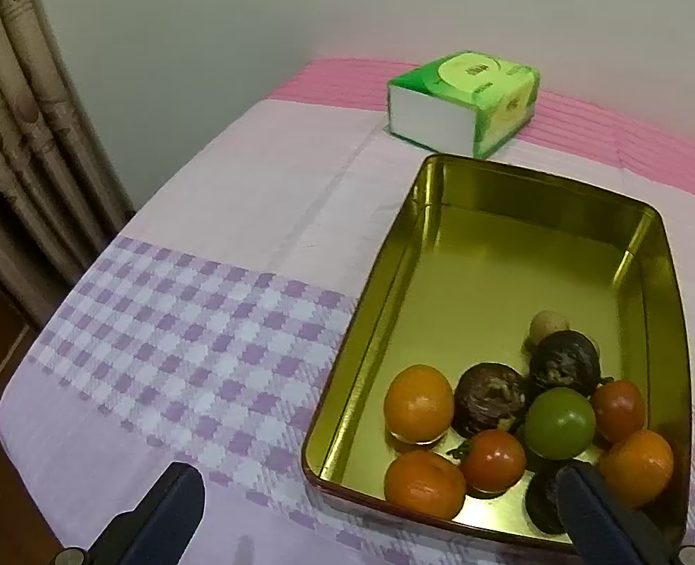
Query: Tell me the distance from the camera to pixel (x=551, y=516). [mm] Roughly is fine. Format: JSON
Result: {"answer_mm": 167}
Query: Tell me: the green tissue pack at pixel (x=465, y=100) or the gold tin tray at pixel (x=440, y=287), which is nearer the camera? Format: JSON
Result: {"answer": "gold tin tray"}
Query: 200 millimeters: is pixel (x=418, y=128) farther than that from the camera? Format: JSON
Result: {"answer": true}
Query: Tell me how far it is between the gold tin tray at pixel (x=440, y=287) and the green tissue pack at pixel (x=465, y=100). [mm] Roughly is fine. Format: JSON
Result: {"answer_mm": 169}
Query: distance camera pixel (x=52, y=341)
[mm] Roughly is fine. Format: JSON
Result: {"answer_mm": 290}
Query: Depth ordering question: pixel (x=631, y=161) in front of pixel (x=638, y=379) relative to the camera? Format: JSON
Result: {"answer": false}
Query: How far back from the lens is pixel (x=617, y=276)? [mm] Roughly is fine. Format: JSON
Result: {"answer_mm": 271}
